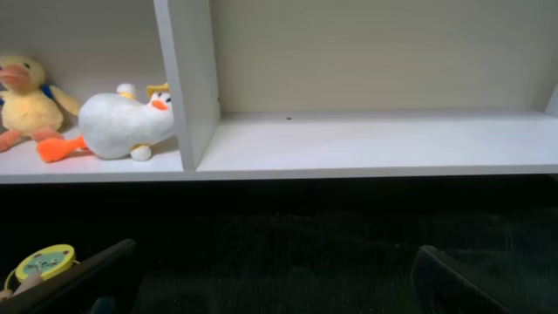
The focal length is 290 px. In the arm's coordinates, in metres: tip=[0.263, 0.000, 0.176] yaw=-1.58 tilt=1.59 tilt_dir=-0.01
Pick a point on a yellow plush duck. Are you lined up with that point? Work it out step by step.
Yellow plush duck: at (31, 114)
Where the gripper would land if lowered vertically: below the picture
Offset right in the picture: about -0.334 m
Offset up in the picture: about 0.281 m
Picture right, in the arm's axes = (cos(yaw), sin(yaw)) = (cos(-1.58), sin(-1.58)) = (-0.009, -1.000)
Picture up, in the arm's axes = (-sin(yaw), cos(yaw)) = (1.000, -0.009)
Move = offset right * picture right + offset up * picture up = -0.334 * (-0.009, -1.000) + 0.281 * (1.000, -0.009) = (0.284, 0.331) m
Target = tip + move = (0.263, 0.000) + (0.284, 0.331) = (0.547, 0.331) m
Length of the move = sqrt(0.284^2 + 0.331^2) = 0.436 m
Lined up (within 0.02 m)? 0.436 >= 0.02, so no
